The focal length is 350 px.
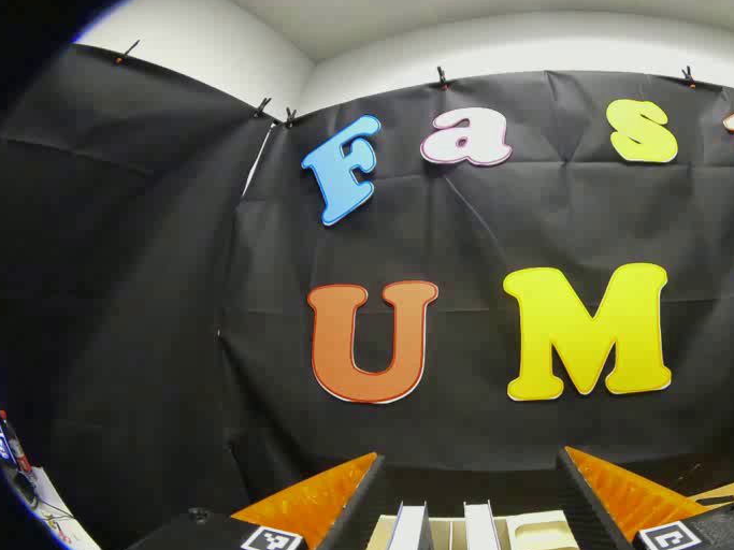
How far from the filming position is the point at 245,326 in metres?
0.829

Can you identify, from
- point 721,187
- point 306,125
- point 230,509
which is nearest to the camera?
point 721,187

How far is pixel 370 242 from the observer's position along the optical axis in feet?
2.550

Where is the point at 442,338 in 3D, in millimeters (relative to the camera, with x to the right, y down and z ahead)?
(144, 142, 640)

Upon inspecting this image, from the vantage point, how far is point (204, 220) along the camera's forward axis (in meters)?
0.839

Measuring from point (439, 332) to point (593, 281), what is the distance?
0.322m

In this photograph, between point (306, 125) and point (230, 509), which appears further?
point (306, 125)

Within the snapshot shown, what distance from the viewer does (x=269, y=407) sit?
2.513ft

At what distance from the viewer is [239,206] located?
3.067 feet

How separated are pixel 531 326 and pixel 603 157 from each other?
18.07 inches

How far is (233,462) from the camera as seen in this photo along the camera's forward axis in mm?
735

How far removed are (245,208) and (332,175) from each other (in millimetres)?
274

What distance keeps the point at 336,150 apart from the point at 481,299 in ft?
1.995

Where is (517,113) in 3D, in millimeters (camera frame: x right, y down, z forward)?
(332, -471, 702)

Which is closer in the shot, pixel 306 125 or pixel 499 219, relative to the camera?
pixel 499 219

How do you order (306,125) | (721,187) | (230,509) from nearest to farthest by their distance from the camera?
(721,187) < (230,509) < (306,125)

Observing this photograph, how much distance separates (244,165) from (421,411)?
0.902 metres

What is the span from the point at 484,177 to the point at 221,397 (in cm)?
87.3

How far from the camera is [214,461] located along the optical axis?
69.5 centimetres

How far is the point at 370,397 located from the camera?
67.1cm

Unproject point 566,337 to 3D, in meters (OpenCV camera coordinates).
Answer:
(0.355, 0.126, 0.523)

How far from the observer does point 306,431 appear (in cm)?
71.8

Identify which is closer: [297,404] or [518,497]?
[518,497]
